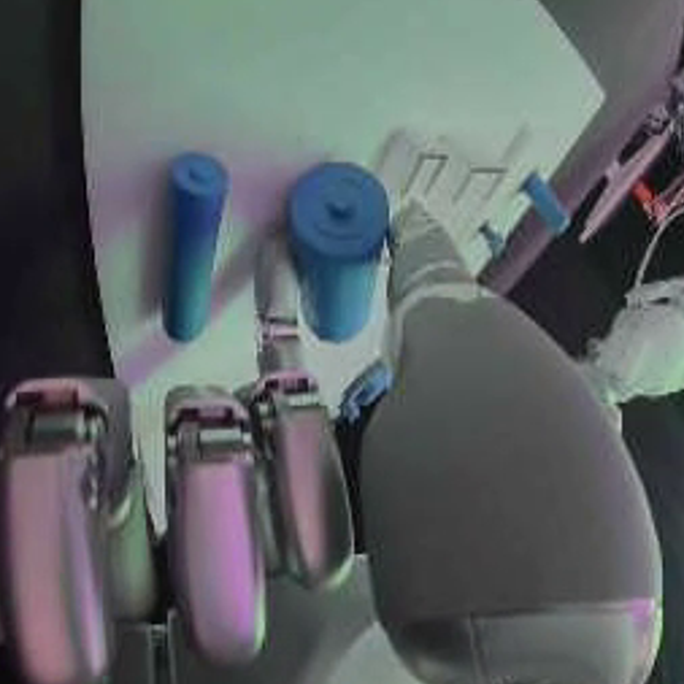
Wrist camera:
Q1. Is pixel <258, 44> further away from the camera than pixel <412, 95>?
A1. No.

Q2. I'm trying to tell which is farther from the camera, pixel <655, 379> or pixel <279, 125>.
A2. pixel <655, 379>

Q3. Please tell me the depth of pixel <385, 120> as seen from the camera. I need it in millimetres. Digits only.
A3. 125

Q4. what is distance of pixel <274, 193> to the camera
I need it in millimetres. Digits only.
A4. 117

